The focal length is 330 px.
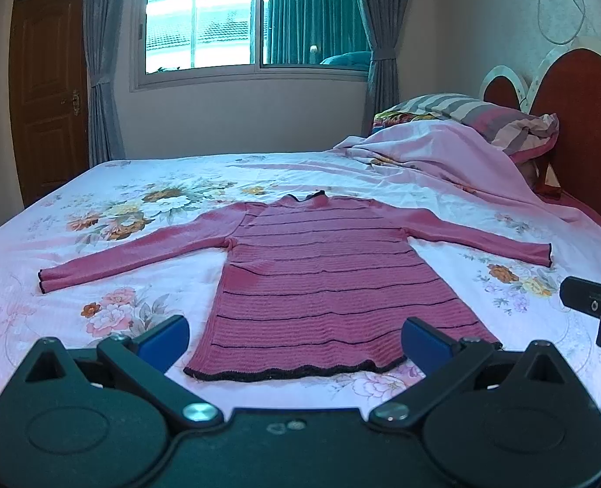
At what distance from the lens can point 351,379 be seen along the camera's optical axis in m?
0.306

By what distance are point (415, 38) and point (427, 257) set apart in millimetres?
1977

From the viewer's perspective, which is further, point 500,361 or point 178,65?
point 178,65

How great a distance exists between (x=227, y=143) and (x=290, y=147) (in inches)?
15.98

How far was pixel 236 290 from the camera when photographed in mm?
429

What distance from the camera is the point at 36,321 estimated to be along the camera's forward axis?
1.116 feet

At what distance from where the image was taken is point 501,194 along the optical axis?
825mm

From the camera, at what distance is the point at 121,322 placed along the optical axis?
0.361 metres

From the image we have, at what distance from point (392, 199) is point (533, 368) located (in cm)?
76.4

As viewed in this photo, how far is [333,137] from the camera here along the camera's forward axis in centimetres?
203.8

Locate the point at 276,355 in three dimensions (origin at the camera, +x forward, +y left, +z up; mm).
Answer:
(329, 25, -119)

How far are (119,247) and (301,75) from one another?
174.1 centimetres

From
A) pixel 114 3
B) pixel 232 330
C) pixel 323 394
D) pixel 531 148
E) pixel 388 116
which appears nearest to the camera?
pixel 323 394

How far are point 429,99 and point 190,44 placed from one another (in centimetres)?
163.2

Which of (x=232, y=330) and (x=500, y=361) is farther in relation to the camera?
(x=232, y=330)

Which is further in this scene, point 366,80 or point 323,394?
point 366,80

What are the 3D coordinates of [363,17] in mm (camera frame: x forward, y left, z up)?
(1684, -407, 1454)

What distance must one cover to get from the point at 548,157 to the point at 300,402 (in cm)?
124.0

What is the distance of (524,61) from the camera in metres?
1.020

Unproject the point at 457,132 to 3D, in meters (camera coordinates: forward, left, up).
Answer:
(0.903, -0.503, 0.356)

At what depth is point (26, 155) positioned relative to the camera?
5.851 feet

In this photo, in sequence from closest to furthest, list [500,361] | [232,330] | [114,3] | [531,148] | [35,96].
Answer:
[500,361] < [232,330] < [531,148] < [114,3] < [35,96]

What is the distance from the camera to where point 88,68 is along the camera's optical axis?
5.067 ft
